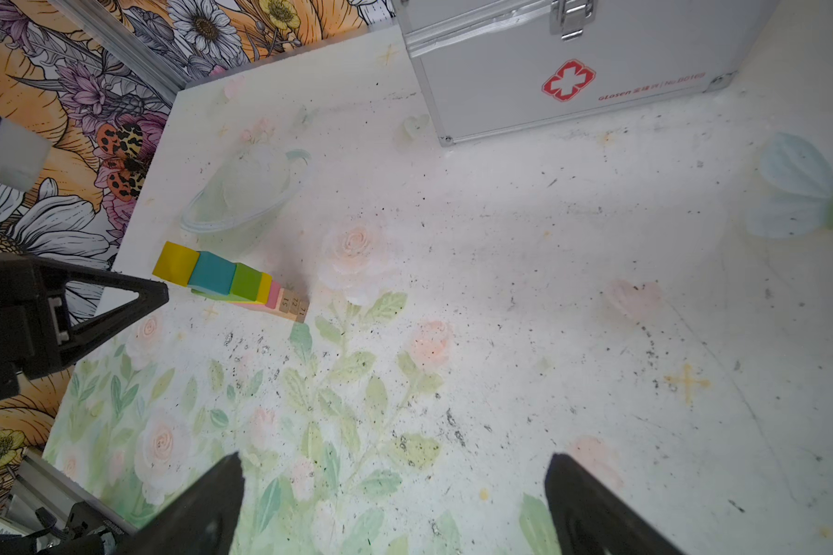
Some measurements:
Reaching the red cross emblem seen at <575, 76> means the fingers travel sixteen centimetres to the right, twelve centimetres up and twenty-six centimetres forward.
